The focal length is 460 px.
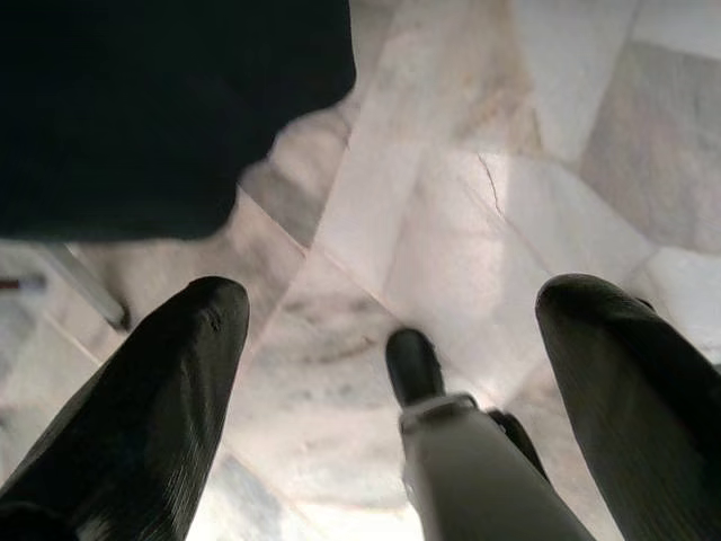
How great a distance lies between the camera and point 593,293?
0.085m

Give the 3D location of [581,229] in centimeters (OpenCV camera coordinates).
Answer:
(29.7, -5.8, 63.0)

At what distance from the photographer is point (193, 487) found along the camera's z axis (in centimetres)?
7.4

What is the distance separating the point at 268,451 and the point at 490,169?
506 mm

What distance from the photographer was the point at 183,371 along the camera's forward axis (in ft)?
0.220

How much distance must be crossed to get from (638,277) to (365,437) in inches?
17.15

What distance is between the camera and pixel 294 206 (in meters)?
0.650

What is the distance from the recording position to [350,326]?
25.48 inches

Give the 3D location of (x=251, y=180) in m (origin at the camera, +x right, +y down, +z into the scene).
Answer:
(-0.160, -0.129, 0.652)

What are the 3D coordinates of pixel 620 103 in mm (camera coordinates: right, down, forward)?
(349, -231, 627)

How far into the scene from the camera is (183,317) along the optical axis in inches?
3.01

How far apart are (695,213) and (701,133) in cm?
10.9

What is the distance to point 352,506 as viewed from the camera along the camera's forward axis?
65.3 cm

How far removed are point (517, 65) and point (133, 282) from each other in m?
0.624

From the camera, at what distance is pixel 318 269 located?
0.649m

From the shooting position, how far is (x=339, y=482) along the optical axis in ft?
2.144

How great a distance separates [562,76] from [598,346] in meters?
0.664

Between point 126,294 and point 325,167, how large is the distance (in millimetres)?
340
